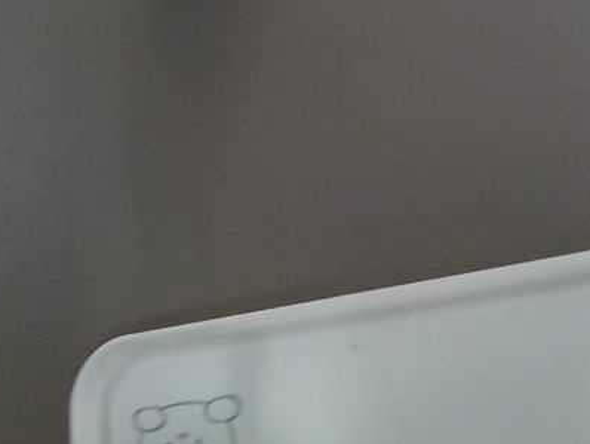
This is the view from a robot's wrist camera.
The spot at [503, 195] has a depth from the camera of 30.1 centimeters.
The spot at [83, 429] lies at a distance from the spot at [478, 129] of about 24.7 centimeters.
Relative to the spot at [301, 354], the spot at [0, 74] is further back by 11.0 centimeters.
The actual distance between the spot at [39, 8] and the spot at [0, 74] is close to 4.7 centimeters.
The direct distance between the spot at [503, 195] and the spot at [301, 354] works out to 11.7 centimeters.
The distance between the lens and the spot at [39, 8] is 42.7 centimeters.
